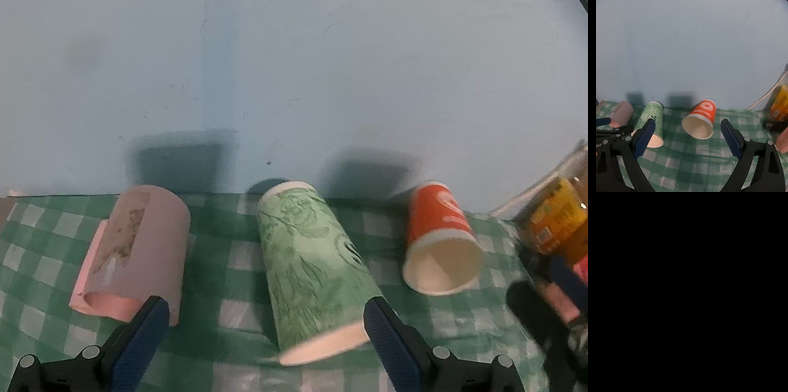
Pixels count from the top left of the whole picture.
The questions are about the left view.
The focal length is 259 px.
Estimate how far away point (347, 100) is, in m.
0.182
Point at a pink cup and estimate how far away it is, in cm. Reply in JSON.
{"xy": [140, 248], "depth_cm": 14.9}
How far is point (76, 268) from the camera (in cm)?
19.6
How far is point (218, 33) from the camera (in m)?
0.137
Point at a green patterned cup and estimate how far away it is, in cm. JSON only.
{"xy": [308, 265], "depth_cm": 15.3}
